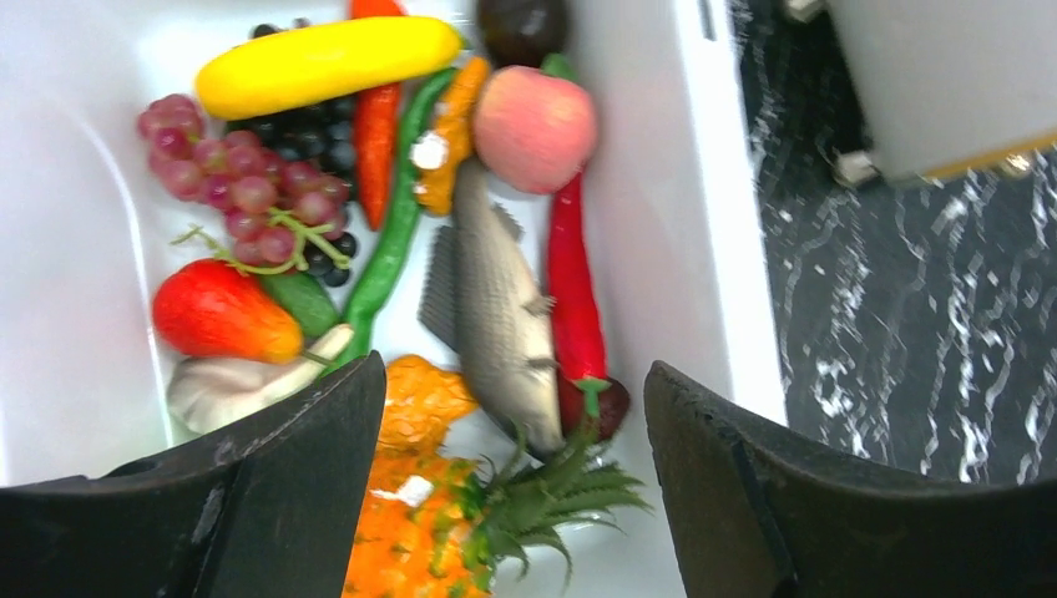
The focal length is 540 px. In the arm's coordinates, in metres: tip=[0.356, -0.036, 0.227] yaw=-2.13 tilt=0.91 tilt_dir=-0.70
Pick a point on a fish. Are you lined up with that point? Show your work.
Fish: pixel (486, 305)
Where the gripper would land if lowered vertically: (466, 341)
Gap right in the picture ≈ 0.011 m
Gap up in the picture ≈ 0.021 m
Picture right, in the arm's axes = (cos(yaw), sin(yaw)) = (cos(-2.13), sin(-2.13)) = (-0.531, -0.848)
Picture up, in the arm's axes = (-sin(yaw), cos(yaw)) = (0.848, -0.531)
Move = gap right × picture right + gap up × picture up = 0.011 × (-0.531, -0.848) + 0.021 × (0.848, -0.531) = (0.012, -0.020) m
Goal = tip + move = (0.356, -0.036) + (0.012, -0.020) = (0.368, -0.056) m
Distance to move = √(0.012² + (-0.020)²) = 0.023 m
Lined up (within 0.02 m)? 0.023 ≥ 0.02, so no
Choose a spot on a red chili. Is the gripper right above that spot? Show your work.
Red chili: pixel (573, 317)
Where the gripper would land if lowered vertically: (466, 341)
Gap right in the picture ≈ 0.064 m
Gap up in the picture ≈ 0.015 m
Picture right, in the arm's axes = (cos(yaw), sin(yaw)) = (cos(-2.13), sin(-2.13)) = (-0.531, -0.848)
Picture up, in the arm's axes = (-sin(yaw), cos(yaw)) = (0.848, -0.531)
Move = gap right × picture right + gap up × picture up = 0.064 × (-0.531, -0.848) + 0.015 × (0.848, -0.531) = (-0.021, -0.062) m
Goal = tip + move = (0.356, -0.036) + (-0.021, -0.062) = (0.335, -0.098) m
Distance to move = √((-0.021)² + (-0.062)²) = 0.065 m
Lined up (within 0.02 m)? 0.065 ≥ 0.02, so no
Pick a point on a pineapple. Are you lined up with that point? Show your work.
Pineapple: pixel (430, 547)
Where the gripper would land if lowered vertically: (466, 341)
Gap right in the picture ≈ -0.022 m
Gap up in the picture ≈ -0.097 m
Picture right, in the arm's axes = (cos(yaw), sin(yaw)) = (cos(-2.13), sin(-2.13)) = (-0.531, -0.848)
Picture up, in the arm's axes = (-sin(yaw), cos(yaw)) = (0.848, -0.531)
Move = gap right × picture right + gap up × picture up = -0.022 × (-0.531, -0.848) + (-0.097) × (0.848, -0.531) = (-0.071, 0.070) m
Goal = tip + move = (0.356, -0.036) + (-0.071, 0.070) = (0.285, 0.034) m
Distance to move = √((-0.071)² + 0.070²) = 0.100 m
Lined up (within 0.02 m)? 0.100 ≥ 0.02, so no
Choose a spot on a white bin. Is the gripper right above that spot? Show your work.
White bin: pixel (97, 55)
Where the gripper would land if lowered vertically: (466, 341)
Gap right in the picture ≈ -0.190 m
Gap up in the picture ≈ 0.147 m
Picture right, in the arm's axes = (cos(yaw), sin(yaw)) = (cos(-2.13), sin(-2.13)) = (-0.531, -0.848)
Picture up, in the arm's axes = (-sin(yaw), cos(yaw)) = (0.848, -0.531)
Move = gap right × picture right + gap up × picture up = -0.190 × (-0.531, -0.848) + 0.147 × (0.848, -0.531) = (0.226, 0.083) m
Goal = tip + move = (0.356, -0.036) + (0.226, 0.083) = (0.582, 0.047) m
Distance to move = √(0.226² + 0.083²) = 0.241 m
Lined up (within 0.02 m)? 0.241 ≥ 0.02, so no
